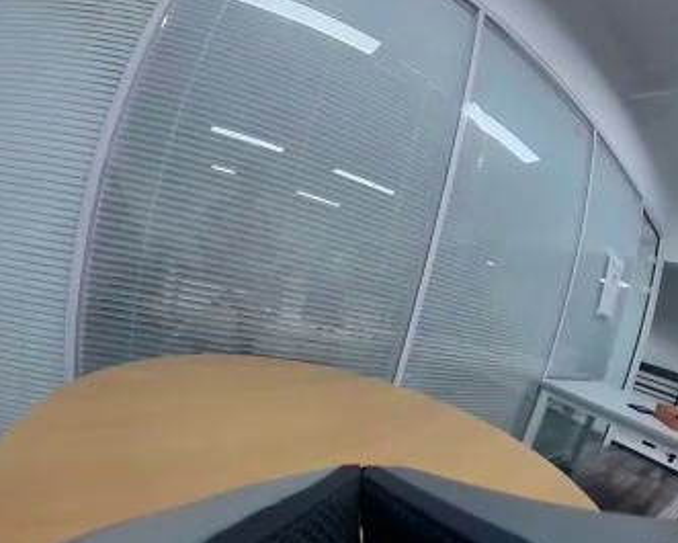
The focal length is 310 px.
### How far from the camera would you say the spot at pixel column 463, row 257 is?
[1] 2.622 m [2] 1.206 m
2

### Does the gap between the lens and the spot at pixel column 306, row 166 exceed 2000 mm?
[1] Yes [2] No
2

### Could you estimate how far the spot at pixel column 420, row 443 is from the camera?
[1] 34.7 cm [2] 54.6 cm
2

